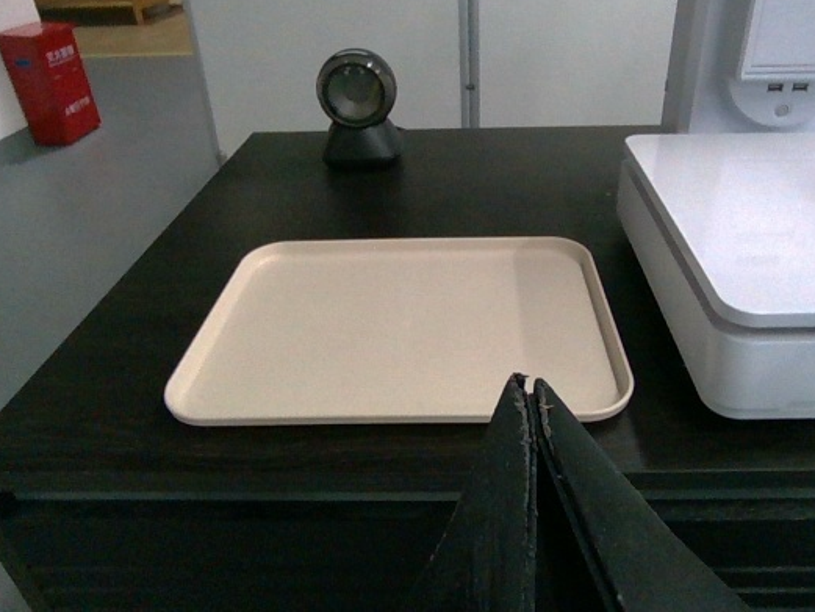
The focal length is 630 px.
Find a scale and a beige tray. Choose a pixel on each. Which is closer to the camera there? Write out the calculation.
Scale: pixel (778, 342), depth ≈ 34.2 cm
Beige tray: pixel (365, 331), depth ≈ 47.6 cm
Compare the depths: 34.2 < 47.6
Answer: scale
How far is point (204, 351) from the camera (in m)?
0.452
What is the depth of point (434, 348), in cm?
45.4
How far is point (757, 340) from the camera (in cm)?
34.3
